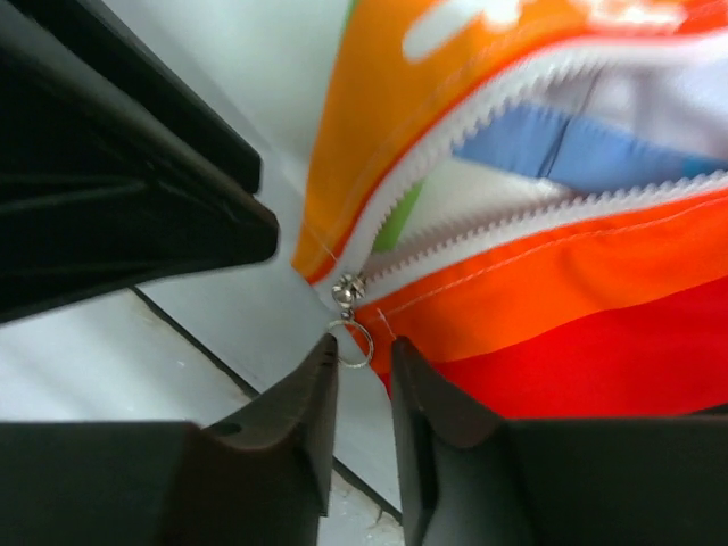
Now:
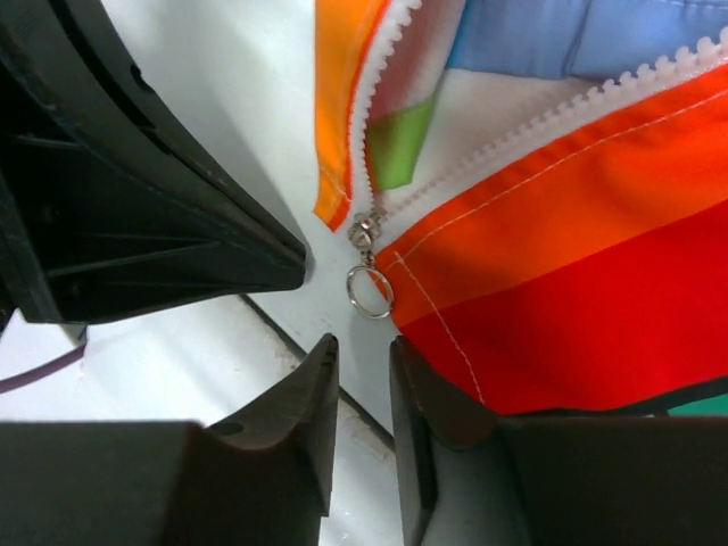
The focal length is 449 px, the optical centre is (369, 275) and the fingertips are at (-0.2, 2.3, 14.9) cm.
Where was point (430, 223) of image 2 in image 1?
[419, 287]
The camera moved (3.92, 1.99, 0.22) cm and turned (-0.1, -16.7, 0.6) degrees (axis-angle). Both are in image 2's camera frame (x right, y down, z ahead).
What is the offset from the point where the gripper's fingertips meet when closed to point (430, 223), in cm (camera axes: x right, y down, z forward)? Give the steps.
In image 1: (419, 287)
Lens distortion: small
Corrected for the turn = (419, 287) rotated by (0.1, 16.7, -0.6) degrees = (560, 286)
Disparity in x = 560 - 430 = 130 px
Pixels from centre = 560 - 369 = 191 px
Depth = (focal length * move right - pixels from centre * move ahead) / disparity = (449 * 3.92 - 191 * 0.22) / 130 = (1760.08 - 42.02) / 130 = 1718.06 / 130 = 13.2 cm
Right of the camera = (x - centre x) * depth / focal length = (430 - 369) * 13.2 / 449 = 1.8 cm
Down from the camera = (y - centre y) * depth / focal length = (223 - 275) * 13.2 / 449 = -1.5 cm
From the fingertips = (right, down, depth) - fingertips = (1.8, -1.5, 13.2) - (-0.2, 2.3, 14.9) = (2.0, -3.8, -1.7) cm
Between the fingers? no
